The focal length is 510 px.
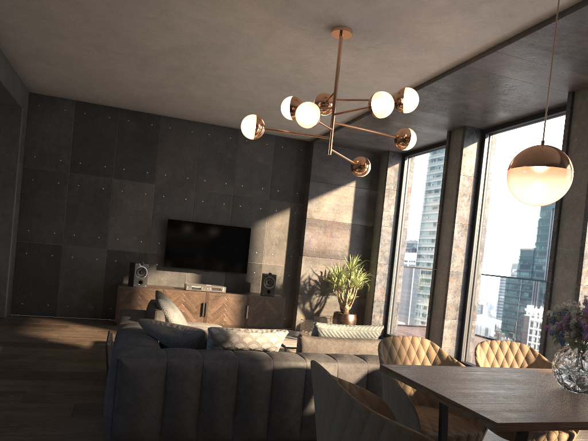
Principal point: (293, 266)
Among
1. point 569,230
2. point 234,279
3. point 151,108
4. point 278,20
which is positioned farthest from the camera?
point 234,279

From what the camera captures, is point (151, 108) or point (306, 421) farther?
point (151, 108)

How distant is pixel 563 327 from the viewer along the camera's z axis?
84.0 inches

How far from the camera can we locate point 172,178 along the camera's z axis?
756 cm

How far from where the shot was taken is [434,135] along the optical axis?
6.88m

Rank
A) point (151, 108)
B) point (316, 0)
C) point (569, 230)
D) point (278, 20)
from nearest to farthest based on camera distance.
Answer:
point (316, 0) → point (278, 20) → point (569, 230) → point (151, 108)

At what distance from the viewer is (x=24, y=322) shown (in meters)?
6.54

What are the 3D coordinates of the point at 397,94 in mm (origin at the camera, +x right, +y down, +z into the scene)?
(795, -1323, 3889)

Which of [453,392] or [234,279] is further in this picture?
[234,279]

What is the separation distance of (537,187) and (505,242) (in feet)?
13.8

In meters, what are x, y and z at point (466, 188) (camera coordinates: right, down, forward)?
(2.15, -0.98, 6.31)

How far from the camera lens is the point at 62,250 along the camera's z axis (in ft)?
23.4

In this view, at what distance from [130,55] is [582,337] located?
15.8 ft

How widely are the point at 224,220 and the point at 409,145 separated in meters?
4.07

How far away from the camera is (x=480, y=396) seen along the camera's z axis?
1889mm

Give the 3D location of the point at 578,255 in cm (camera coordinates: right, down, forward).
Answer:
(257, -10, 458)

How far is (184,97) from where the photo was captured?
644cm

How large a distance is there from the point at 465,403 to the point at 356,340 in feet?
5.79

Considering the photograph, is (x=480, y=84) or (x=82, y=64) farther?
(x=82, y=64)

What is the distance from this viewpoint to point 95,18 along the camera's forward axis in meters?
4.32

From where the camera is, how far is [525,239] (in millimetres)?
5560

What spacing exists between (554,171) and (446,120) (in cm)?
452

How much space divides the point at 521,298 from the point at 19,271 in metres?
6.44
